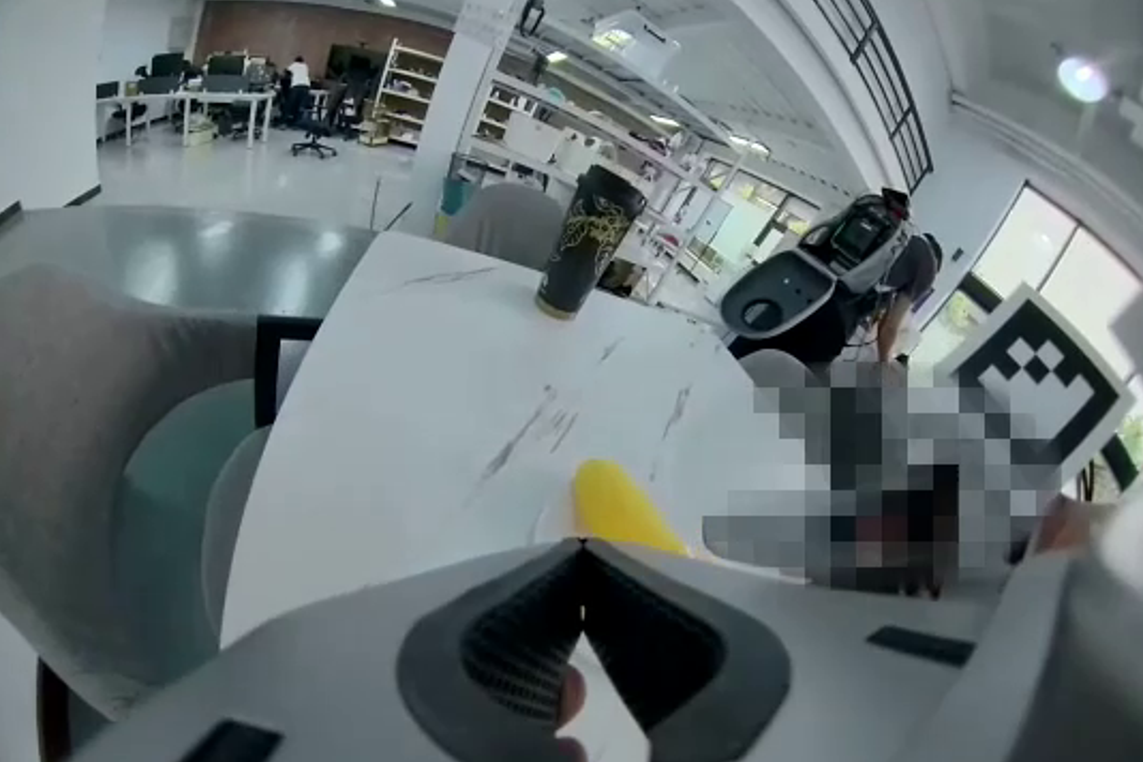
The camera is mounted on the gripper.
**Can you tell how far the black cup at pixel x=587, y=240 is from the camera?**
0.362 m.

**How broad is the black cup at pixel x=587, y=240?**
0.067 m.

